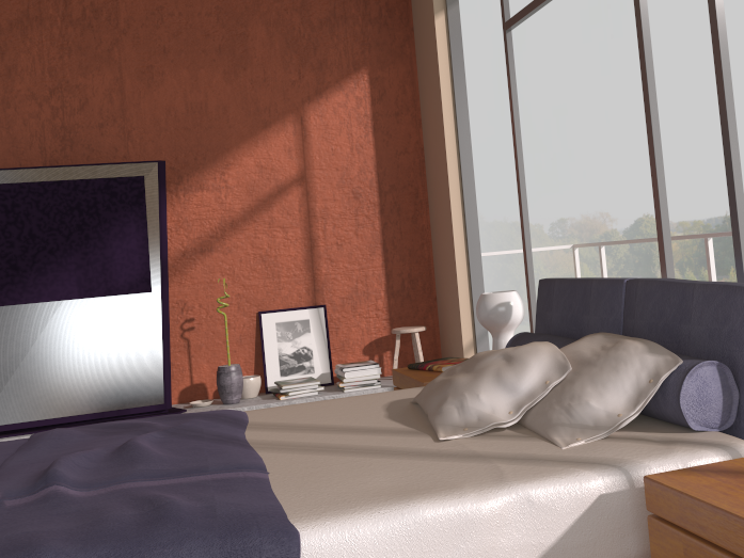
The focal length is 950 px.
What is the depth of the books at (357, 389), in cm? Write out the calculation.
Edge pixels: (340, 389), (381, 386)
Physical size ≈ 27.5 cm
Size in the image = √((381 - 340)² + (389 - 386)²) = 41 px
Distance from the camera = focal length · physical size / size in the image = 950 · 27.5 / 41 = 637.2 cm
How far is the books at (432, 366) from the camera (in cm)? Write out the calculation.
Edge pixels: (408, 369), (465, 360)
Physical size ≈ 27.6 cm
Size in the image = √((465 - 408)² + (369 - 360)²) = 58 px
Distance from the camera = focal length · physical size / size in the image = 950 · 27.6 / 58 = 452.1 cm
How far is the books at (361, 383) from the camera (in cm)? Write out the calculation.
Edge pixels: (337, 385), (379, 382)
Physical size ≈ 27.9 cm
Size in the image = √((379 - 337)² + (385 - 382)²) = 42 px
Distance from the camera = focal length · physical size / size in the image = 950 · 27.9 / 42 = 631.1 cm
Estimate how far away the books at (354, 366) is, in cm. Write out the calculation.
Edge pixels: (334, 366), (379, 366)
Physical size ≈ 30.0 cm
Size in the image = 379 - 334 = 45 px
Distance from the camera = focal length · physical size / size in the image = 950 · 30.0 / 45 = 633.3 cm
